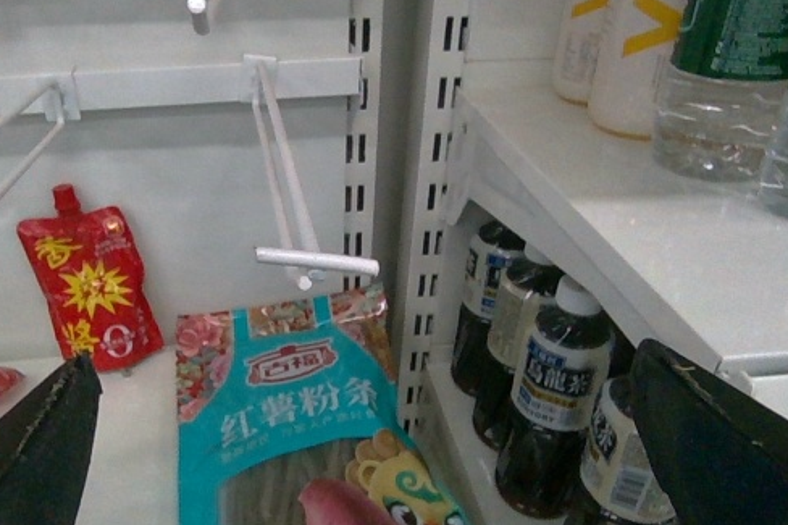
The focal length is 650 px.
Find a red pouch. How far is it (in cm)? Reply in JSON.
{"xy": [84, 257], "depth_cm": 56.2}
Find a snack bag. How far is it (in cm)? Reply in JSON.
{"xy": [314, 508], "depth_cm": 41.5}
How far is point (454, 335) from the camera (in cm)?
67.7
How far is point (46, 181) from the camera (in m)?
0.536
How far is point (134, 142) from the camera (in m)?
0.529
